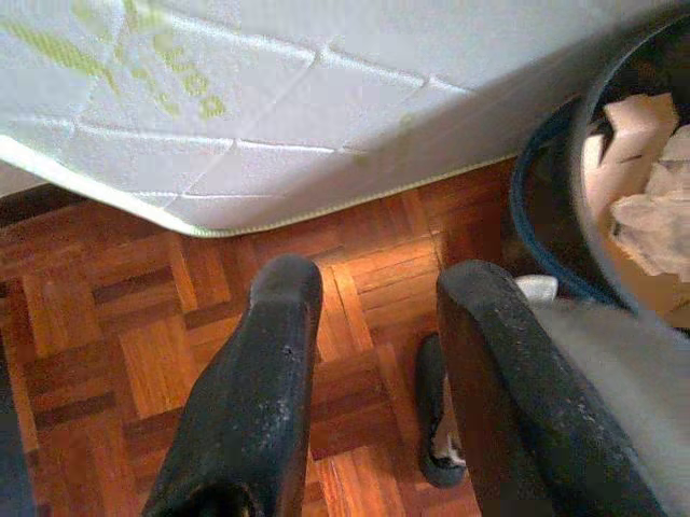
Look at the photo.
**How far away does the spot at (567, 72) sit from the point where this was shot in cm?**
The depth is 35.8 cm.

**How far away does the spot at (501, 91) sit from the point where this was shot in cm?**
The depth is 35.3 cm.

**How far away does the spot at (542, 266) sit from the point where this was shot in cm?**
The depth is 32.9 cm.

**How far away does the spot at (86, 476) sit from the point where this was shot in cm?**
The depth is 63.3 cm.

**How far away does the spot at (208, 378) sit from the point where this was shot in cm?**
The depth is 6.3 cm.

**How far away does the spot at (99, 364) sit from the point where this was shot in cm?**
The depth is 65.1 cm.

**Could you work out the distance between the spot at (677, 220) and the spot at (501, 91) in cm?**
approx 19.3 cm

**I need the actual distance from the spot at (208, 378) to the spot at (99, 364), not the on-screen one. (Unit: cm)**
Best guess: 70.2 cm.

